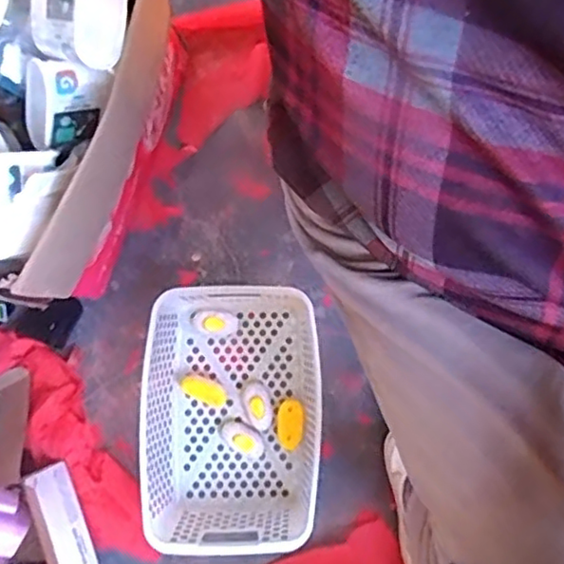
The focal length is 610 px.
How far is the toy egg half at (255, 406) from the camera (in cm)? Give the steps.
Edges: (252, 382), (263, 431)
Physical size ≈ 6.5 cm
Size in pixels = sqrt((263 - 252)^2 + (431 - 382)^2) = 50 px
Distance from the camera = focal length * physical size / size in pixels = 610 * 6.5 / 50 = 79.3 cm
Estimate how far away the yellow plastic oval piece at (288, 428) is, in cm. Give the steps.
Edges: (290, 397), (290, 452)
Physical size ≈ 7.1 cm
Size in pixels = 452 - 397 = 55 px
Distance from the camera = focal length * physical size / size in pixels = 610 * 7.1 / 55 = 78.7 cm
